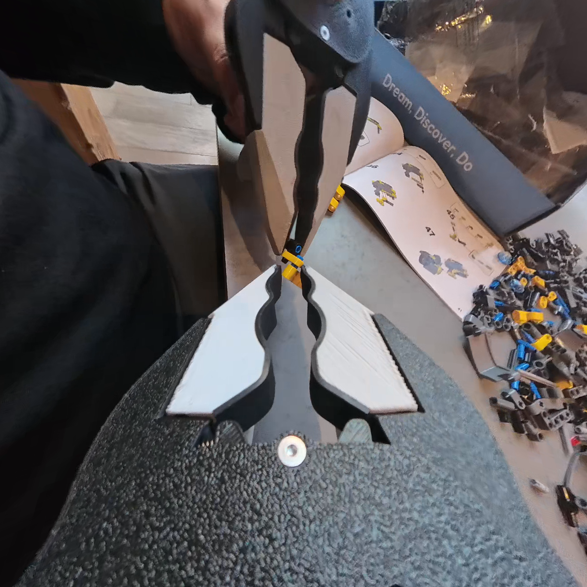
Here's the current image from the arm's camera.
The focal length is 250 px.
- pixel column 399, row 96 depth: 12 inches
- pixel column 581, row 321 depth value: 10 inches
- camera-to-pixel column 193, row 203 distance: 11 inches
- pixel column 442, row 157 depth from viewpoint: 11 inches
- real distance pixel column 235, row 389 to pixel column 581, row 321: 15 inches
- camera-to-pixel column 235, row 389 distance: 3 inches
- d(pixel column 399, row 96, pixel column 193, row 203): 11 inches
